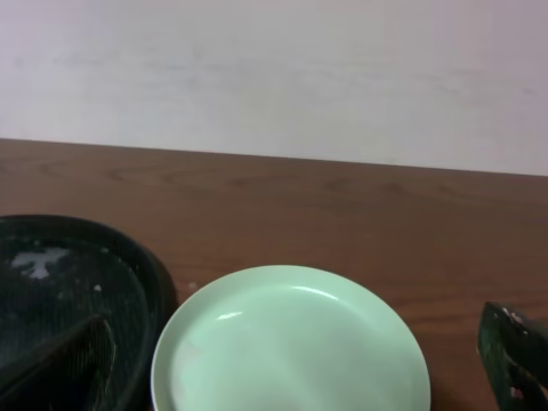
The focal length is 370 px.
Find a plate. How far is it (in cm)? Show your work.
Position in the image: (283, 340)
Opposite edges: (160, 338), (413, 338)
Apparent size = 413 - 160 = 253 px
Actual size ≈ 18.5 cm
Depth = focal length * actual size / apparent size = 370 * 18.5 / 253 = 27.1 cm
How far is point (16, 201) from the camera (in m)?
0.476
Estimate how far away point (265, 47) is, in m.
0.549
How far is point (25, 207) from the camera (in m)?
0.466
